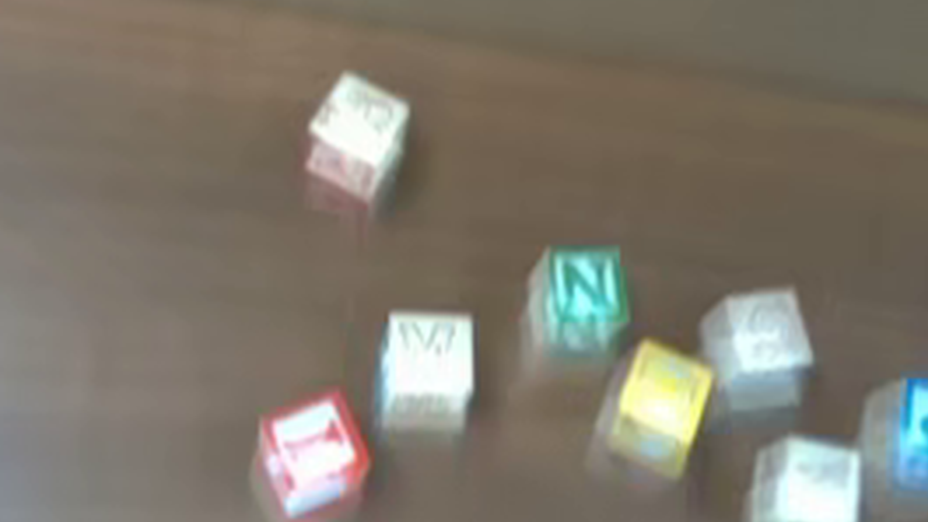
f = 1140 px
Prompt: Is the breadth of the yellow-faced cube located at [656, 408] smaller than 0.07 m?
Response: Yes.

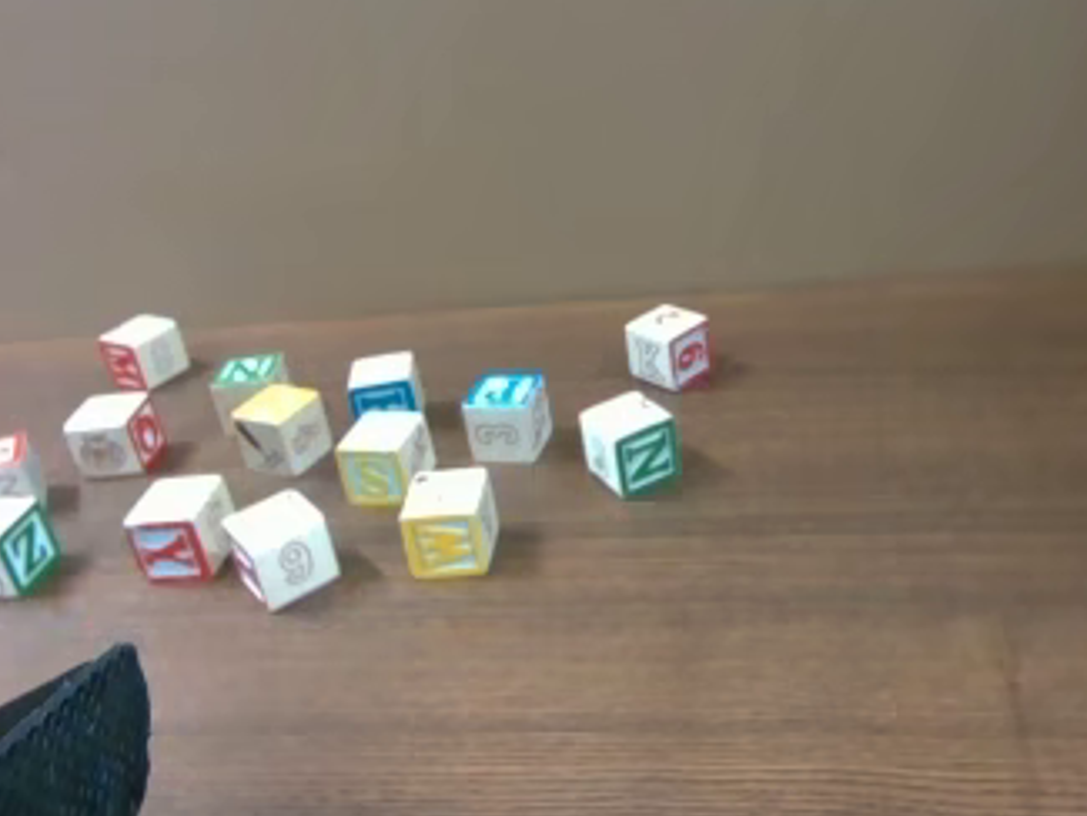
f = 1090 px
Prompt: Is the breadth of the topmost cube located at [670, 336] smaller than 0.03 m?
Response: No.

